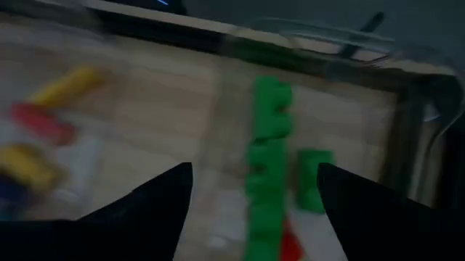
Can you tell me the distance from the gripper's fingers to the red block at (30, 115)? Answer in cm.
around 31.0 cm
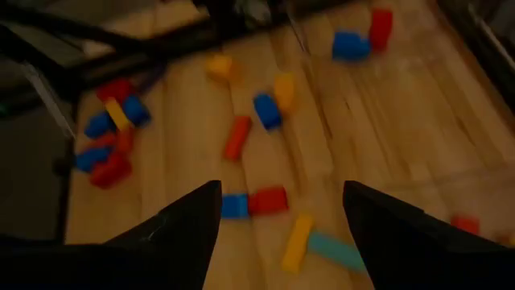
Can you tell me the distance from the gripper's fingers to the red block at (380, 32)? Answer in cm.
around 39.6 cm
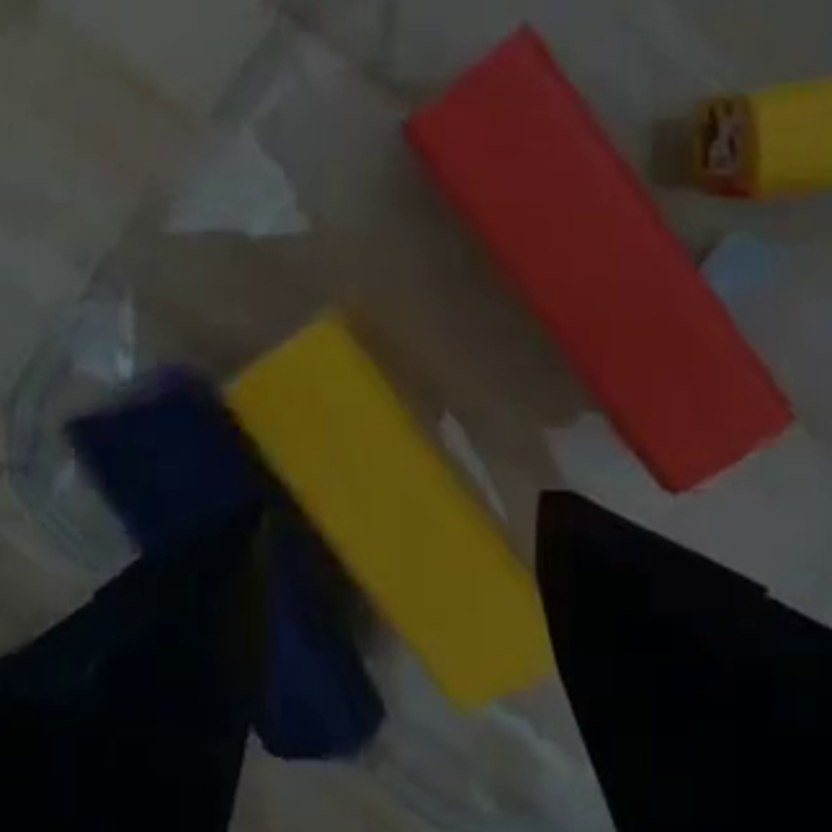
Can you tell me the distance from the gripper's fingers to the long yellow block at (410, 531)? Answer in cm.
around 3.5 cm
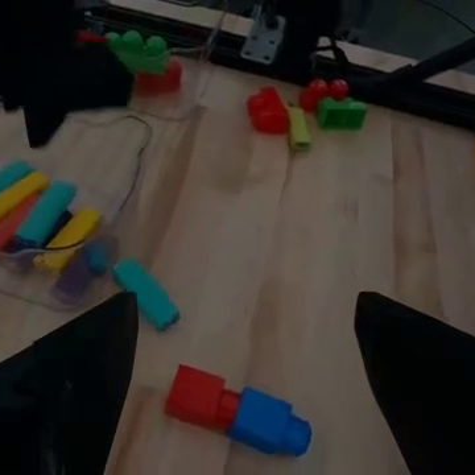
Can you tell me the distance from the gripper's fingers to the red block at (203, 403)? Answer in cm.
around 22.8 cm
